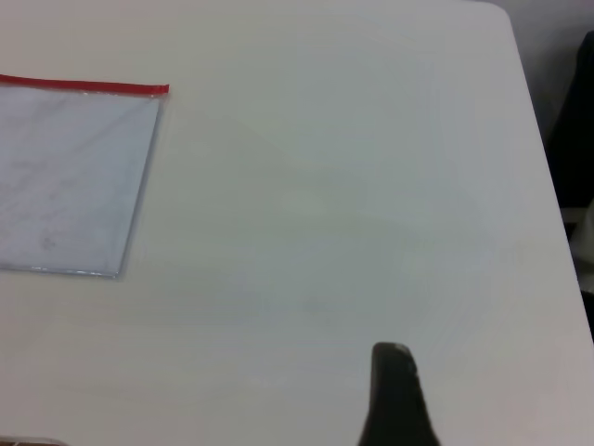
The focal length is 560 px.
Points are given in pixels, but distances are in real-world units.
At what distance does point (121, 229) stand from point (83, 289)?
2.67 inches

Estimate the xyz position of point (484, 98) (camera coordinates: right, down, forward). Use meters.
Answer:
(0.222, -0.148, 0.655)

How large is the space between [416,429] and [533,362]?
17.52 inches

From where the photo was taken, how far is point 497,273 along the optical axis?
1.748 ft

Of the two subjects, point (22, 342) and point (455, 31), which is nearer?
point (22, 342)

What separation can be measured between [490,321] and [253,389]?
218 millimetres

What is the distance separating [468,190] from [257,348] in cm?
27.4

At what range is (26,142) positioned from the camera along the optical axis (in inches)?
23.28

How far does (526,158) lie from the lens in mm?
610

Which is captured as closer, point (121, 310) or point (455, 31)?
point (121, 310)

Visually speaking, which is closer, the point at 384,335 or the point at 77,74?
the point at 384,335

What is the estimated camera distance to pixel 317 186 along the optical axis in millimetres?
579

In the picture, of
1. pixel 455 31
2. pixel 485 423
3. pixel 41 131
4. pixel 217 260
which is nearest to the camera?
pixel 485 423

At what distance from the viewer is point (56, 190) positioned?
56.1 cm

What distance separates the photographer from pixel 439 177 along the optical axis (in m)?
0.591

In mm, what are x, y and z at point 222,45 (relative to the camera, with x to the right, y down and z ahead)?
(-84, -221, 686)

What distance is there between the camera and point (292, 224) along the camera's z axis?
0.552 m

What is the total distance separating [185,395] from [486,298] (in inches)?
11.00

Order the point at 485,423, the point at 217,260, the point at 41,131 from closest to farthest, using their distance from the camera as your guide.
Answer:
the point at 485,423, the point at 217,260, the point at 41,131

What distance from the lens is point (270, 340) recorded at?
0.487 metres

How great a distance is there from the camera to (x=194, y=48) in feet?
2.229

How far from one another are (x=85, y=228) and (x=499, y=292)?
0.391 metres

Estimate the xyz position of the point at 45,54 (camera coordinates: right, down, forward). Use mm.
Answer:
(-286, -202, 663)
